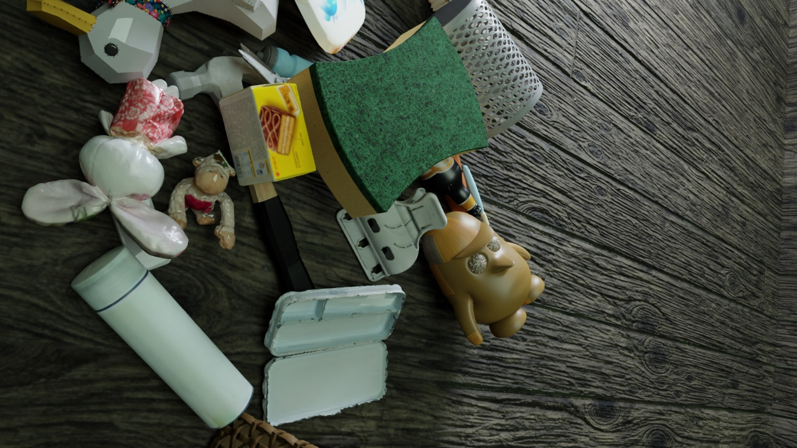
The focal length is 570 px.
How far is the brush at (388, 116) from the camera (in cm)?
76.8
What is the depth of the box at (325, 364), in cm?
78.5
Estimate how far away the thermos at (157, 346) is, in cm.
63.2
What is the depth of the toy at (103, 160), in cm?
59.5
